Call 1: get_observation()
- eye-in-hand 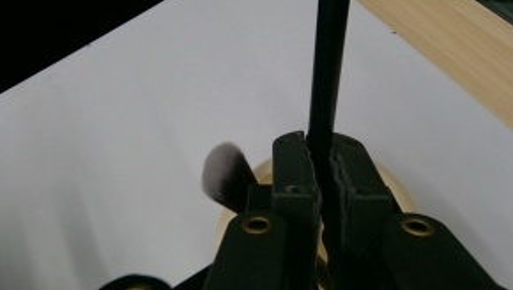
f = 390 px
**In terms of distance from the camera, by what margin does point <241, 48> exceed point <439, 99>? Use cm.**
Close to 7.5 centimeters.

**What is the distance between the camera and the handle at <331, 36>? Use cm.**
I'd estimate 8.0 centimeters.

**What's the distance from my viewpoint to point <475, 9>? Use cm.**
Somewhere near 36.3 centimeters.

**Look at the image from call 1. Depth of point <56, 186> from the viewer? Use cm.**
I'd say 35.3 centimeters.

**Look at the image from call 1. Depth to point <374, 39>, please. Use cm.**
Close to 34.6 centimeters.

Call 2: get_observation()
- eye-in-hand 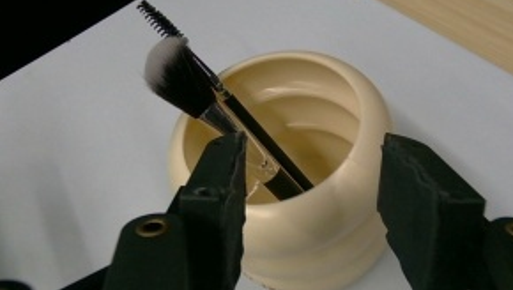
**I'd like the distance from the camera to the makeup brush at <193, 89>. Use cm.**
Depth: 16.9 centimeters.

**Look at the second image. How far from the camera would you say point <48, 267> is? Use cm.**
Its depth is about 27.8 centimeters.

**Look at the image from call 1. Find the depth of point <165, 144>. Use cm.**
Roughly 34.6 centimeters from the viewpoint.

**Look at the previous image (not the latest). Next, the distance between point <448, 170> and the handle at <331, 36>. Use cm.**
Just about 23.6 centimeters.

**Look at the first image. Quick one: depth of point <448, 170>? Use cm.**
Roughly 27.6 centimeters.

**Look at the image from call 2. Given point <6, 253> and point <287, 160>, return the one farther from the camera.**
It's point <6, 253>.

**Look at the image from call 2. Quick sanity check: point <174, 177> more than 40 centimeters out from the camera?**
nope

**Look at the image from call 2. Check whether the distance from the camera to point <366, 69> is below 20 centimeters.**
nope

